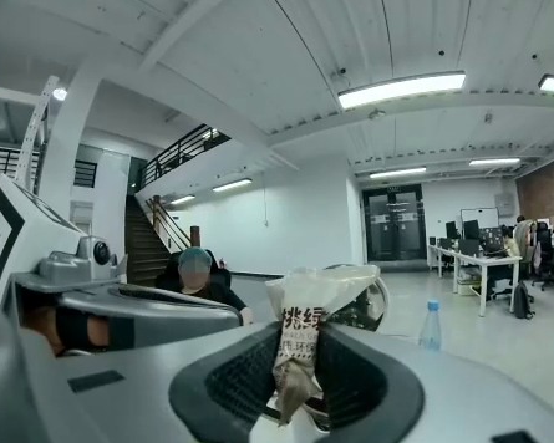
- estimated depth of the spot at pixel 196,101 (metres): 1.96
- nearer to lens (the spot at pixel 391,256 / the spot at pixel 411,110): spot at pixel 411,110
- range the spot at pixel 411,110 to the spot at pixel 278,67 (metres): 1.66
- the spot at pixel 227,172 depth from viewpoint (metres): 4.36
